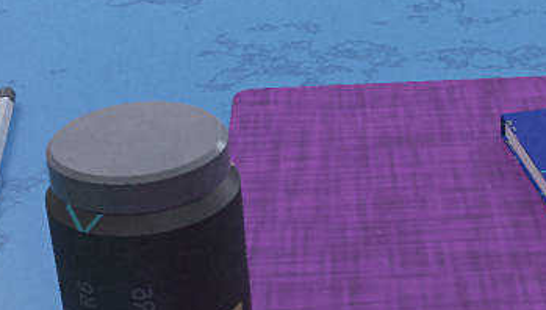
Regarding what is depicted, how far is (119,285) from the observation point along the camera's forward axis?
0.46 metres

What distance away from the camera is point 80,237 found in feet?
1.51

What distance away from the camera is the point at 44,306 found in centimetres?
58.1

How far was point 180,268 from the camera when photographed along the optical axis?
0.46 m

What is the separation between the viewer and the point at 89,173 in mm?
452
